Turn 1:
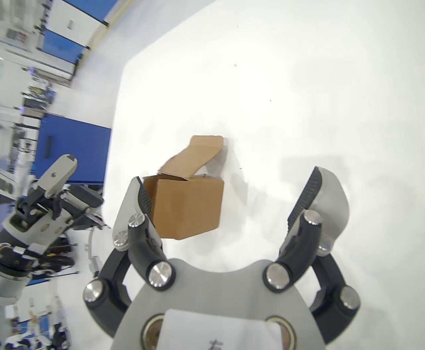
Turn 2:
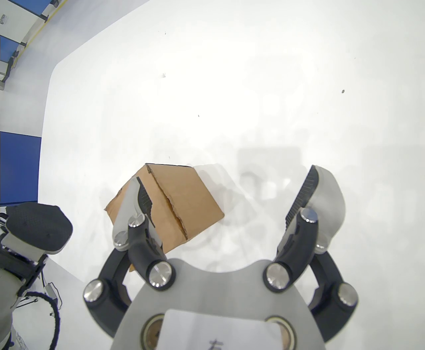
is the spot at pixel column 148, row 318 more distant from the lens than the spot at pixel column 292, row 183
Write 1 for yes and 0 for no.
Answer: 0
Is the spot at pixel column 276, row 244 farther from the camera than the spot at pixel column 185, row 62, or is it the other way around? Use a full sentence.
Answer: Of the spot at pixel column 276, row 244 and the spot at pixel column 185, row 62, the one farther from the camera is the spot at pixel column 185, row 62.
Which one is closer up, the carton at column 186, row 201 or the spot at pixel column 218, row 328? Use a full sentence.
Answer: Looking at the carton at column 186, row 201 and the spot at pixel column 218, row 328, the camera sits closer to the spot at pixel column 218, row 328.
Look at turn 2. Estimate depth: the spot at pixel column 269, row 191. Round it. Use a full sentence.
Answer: Measured from the camera, the spot at pixel column 269, row 191 is 18 cm away.
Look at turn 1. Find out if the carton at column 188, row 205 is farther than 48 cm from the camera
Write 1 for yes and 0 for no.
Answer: 0
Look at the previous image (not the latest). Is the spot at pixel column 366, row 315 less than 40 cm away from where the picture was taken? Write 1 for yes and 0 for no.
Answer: 1
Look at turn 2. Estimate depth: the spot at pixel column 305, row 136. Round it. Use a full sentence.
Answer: Seen from the camera, the spot at pixel column 305, row 136 lies at a depth of 17 cm.
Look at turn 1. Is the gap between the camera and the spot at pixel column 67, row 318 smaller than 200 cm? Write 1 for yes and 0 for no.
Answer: 0
